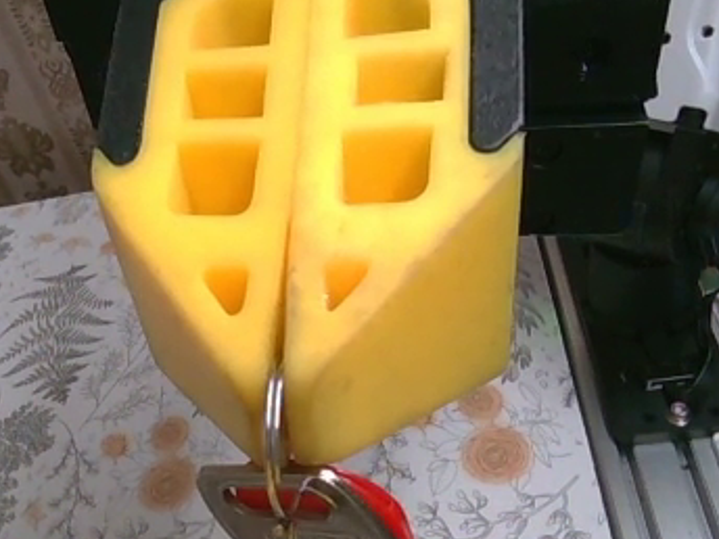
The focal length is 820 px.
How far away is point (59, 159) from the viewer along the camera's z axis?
2.708 ft

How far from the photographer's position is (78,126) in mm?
800

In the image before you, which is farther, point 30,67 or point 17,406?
point 30,67

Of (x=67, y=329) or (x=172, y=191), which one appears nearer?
(x=172, y=191)

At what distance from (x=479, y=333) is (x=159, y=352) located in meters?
0.039

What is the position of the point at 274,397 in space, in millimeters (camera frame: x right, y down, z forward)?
(-8, 13, 80)

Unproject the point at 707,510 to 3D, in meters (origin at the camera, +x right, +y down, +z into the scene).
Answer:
(0.183, 0.128, 0.437)

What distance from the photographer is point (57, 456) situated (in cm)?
52.8

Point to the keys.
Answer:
[320,523]

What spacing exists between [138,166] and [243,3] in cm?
2.8

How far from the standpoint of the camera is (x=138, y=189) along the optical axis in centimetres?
9.3

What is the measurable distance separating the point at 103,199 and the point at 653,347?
45.9cm

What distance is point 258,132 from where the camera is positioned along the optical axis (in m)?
0.096

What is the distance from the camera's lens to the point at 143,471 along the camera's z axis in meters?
0.507

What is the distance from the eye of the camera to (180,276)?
87 mm

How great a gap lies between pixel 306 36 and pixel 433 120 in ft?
0.071

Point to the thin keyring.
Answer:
(274, 458)

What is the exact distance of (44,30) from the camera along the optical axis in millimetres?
734

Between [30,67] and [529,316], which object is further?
[30,67]
